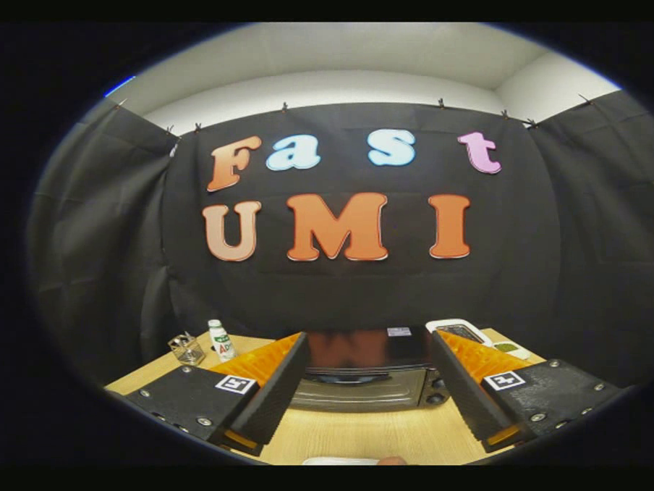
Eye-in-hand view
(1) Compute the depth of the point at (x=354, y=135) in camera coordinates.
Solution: ~93.8 centimeters
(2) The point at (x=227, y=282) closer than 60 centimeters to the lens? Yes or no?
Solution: no
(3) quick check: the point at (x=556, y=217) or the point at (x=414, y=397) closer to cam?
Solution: the point at (x=414, y=397)
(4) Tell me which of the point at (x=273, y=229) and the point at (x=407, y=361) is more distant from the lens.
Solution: the point at (x=273, y=229)
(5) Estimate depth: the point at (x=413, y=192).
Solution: ~88.2 centimeters
